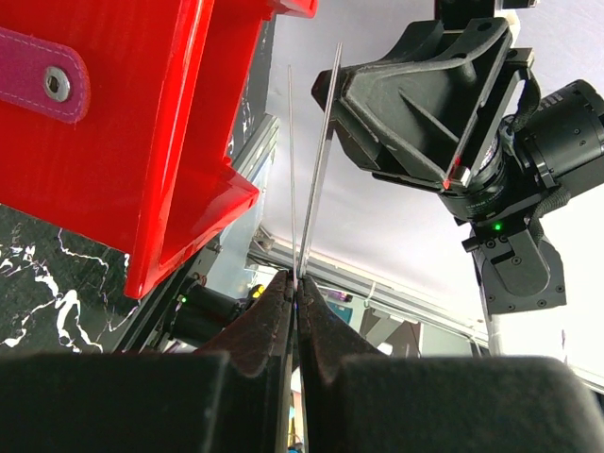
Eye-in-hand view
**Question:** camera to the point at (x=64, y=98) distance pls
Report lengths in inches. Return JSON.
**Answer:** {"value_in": 4.5}

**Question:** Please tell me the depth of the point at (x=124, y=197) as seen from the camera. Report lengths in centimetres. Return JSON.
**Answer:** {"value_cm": 12.3}

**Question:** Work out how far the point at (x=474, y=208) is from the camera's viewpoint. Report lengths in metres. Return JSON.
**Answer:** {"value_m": 0.308}

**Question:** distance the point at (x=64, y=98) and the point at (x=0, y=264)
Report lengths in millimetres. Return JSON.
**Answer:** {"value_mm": 104}

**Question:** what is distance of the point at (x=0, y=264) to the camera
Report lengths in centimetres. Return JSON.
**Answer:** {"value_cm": 17.6}

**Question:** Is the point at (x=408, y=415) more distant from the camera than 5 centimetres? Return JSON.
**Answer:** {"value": false}

